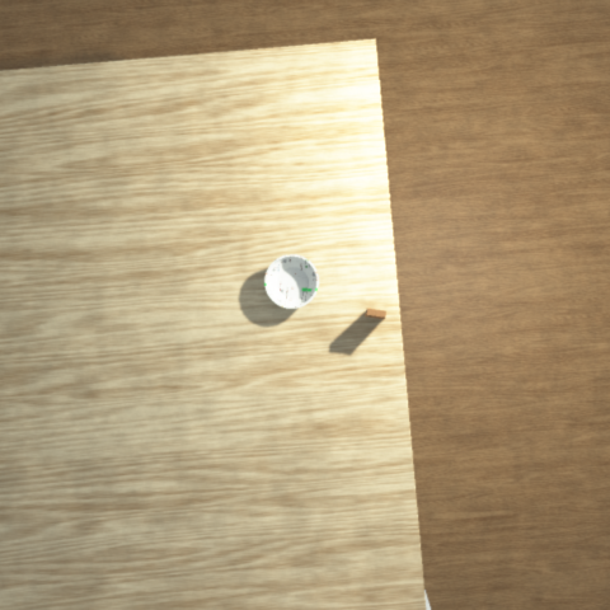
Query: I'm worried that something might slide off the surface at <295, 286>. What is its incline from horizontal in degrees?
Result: 0
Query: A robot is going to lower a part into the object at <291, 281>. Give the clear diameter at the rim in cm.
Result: 9.5
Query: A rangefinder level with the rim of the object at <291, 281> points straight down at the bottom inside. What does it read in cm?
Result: 2.6
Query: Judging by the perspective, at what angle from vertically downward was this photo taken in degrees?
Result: 6
